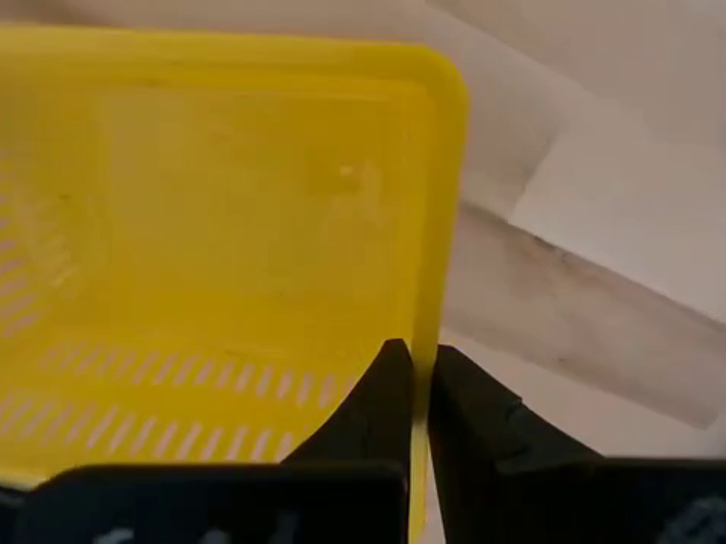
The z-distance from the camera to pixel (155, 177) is 15.7 cm.
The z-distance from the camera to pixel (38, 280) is 16.9 cm.
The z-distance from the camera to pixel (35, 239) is 16.6 cm.
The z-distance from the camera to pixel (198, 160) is 15.4 cm.
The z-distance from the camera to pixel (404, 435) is 6.4 cm.
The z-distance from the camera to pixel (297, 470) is 3.5 cm.
